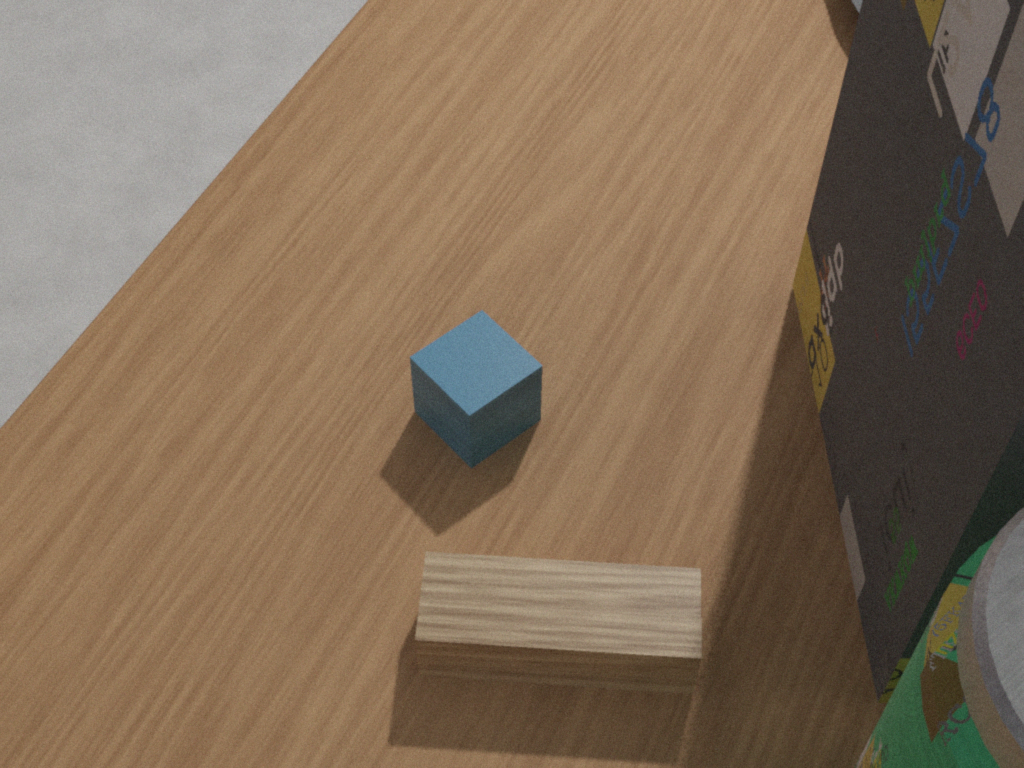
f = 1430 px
- I want to know how far the cube at (476, 388) is from the surface at (844, 514). Answer in cm.
= 11.7
- I want to know how far the block at (559, 622) is from the surface at (221, 144). Answer in cm.
= 128.9
- I want to know how far the surface at (379, 327) is from the surface at (833, 86). Answer in cm.
= 20.8
- I want to know how far the surface at (27, 749) is from the surface at (116, 147). Answer in cm.
= 128.5
- I'm trying to tell which is farther from the camera, the surface at (221, 144) or the cube at (476, 388).
= surface at (221, 144)
- Of the block at (559, 622) and the surface at (998, 664), which one is farther from the camera?
= block at (559, 622)
- Which is the more distant of the surface at (116, 147) and the surface at (27, 749)?
= surface at (116, 147)
